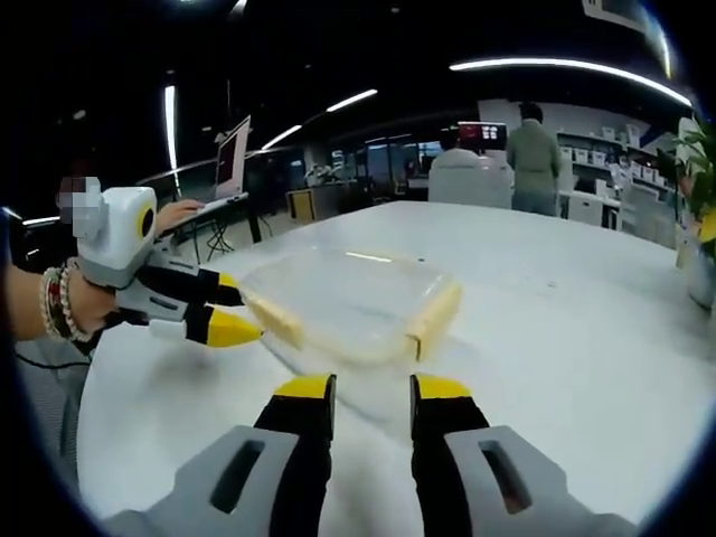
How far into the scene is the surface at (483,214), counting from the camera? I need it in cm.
70.6 cm
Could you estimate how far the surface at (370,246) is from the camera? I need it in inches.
19.1 in
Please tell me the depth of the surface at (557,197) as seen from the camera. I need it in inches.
66.6 in
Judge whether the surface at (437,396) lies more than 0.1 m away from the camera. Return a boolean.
False
